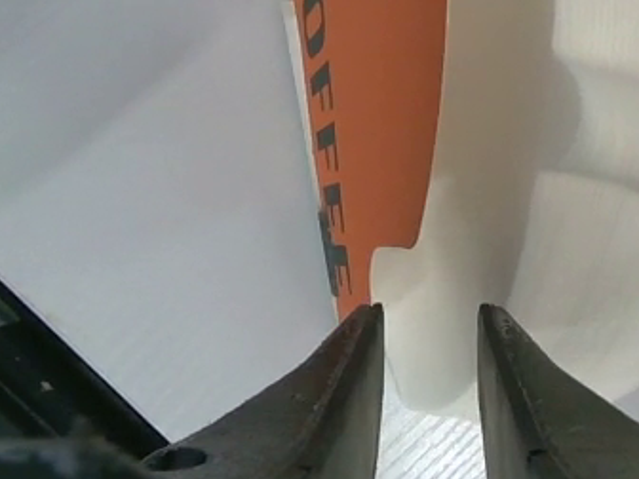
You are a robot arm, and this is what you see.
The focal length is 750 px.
Range to point [592, 191]? Reply in plain English.
Measured from the camera, point [592, 191] is 12.2 centimetres away.
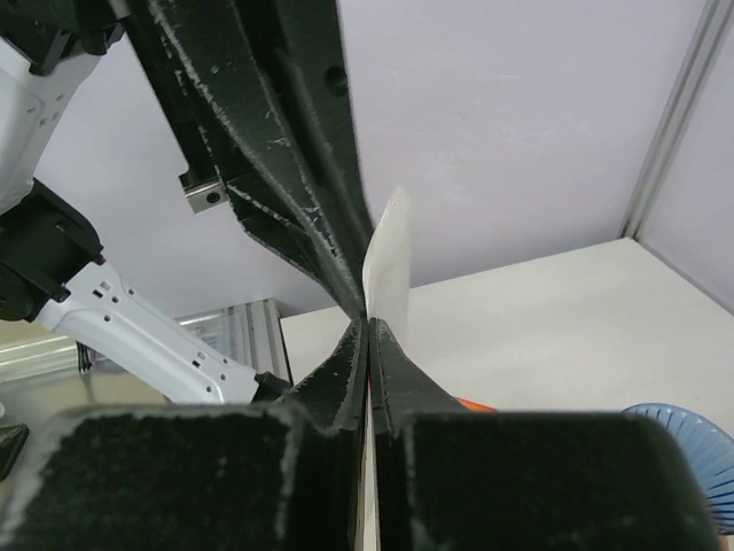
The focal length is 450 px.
Range to point [249, 242]? Reply in plain English.
Measured from the camera, point [249, 242] is 70.2 centimetres away.
